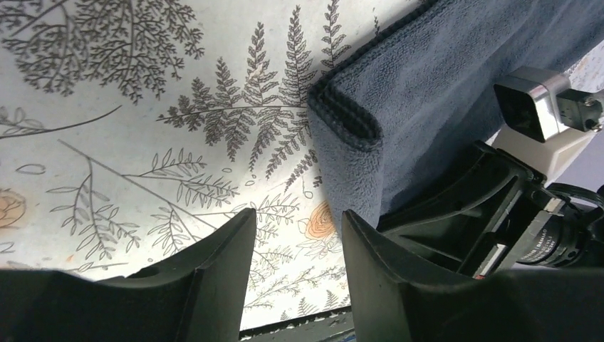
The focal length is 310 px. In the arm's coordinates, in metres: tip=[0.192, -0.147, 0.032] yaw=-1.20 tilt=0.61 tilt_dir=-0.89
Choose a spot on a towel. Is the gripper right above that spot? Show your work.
Towel: pixel (403, 107)
Where the gripper would land: (269, 181)
Offset right in the picture ~ 0.085 m
Offset up in the picture ~ 0.026 m
Picture right, in the arm's axes = (cos(yaw), sin(yaw)) = (cos(-1.20), sin(-1.20)) = (0.362, -0.932)
Picture up, in the arm's axes = (-sin(yaw), cos(yaw)) = (0.932, 0.362)
Move = offset right * picture right + offset up * picture up = 0.085 * (0.362, -0.932) + 0.026 * (0.932, 0.362) = (0.055, -0.070) m
Goal = tip + move = (0.192, -0.147) + (0.055, -0.070) = (0.247, -0.217) m
Length of the move = sqrt(0.055**2 + (-0.070)**2) = 0.089 m
Lined up (within 0.02 m)? 0.089 >= 0.02, so no
